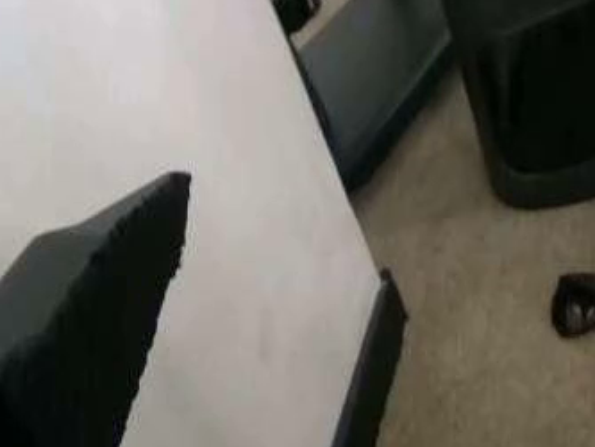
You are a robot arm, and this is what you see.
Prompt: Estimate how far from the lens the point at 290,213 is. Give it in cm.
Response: 49.9 centimetres.

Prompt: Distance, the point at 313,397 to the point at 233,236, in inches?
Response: 5.1 inches.

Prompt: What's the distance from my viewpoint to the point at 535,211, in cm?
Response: 65.3 centimetres.

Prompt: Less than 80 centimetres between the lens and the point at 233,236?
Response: Yes.

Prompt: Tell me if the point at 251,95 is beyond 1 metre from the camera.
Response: No.

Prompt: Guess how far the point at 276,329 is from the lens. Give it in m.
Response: 0.459 metres.

